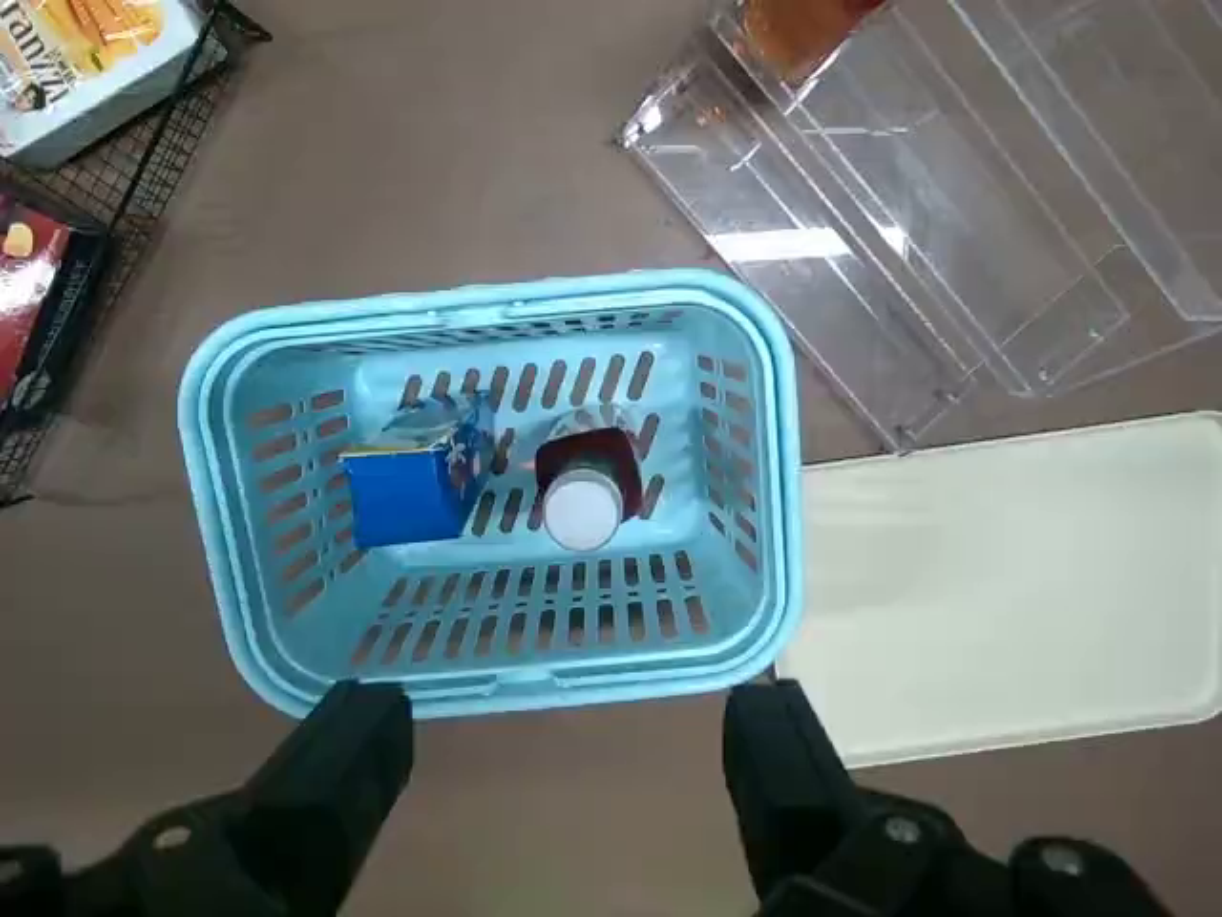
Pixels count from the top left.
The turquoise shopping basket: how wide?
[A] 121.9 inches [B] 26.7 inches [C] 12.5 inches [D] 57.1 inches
C
